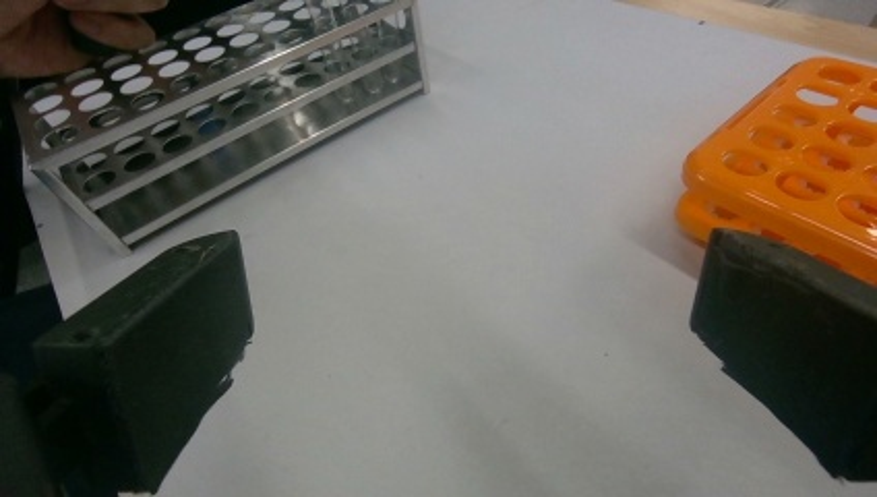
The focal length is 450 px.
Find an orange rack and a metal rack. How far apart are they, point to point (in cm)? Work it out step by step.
Orange rack: pixel (807, 156), depth: about 19.3 cm
Metal rack: pixel (226, 114), depth: about 28.5 cm
Offset across the image: about 29.8 cm
Depth offset = 28.5 - 19.3 = 9.2 cm
Distance = sqrt(offset across the image^2 + depth offset^2) = sqrt(29.8^2 + 9.2^2) = 31.2 cm
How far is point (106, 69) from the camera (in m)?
0.282
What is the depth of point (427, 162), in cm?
29.9
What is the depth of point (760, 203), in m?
0.182
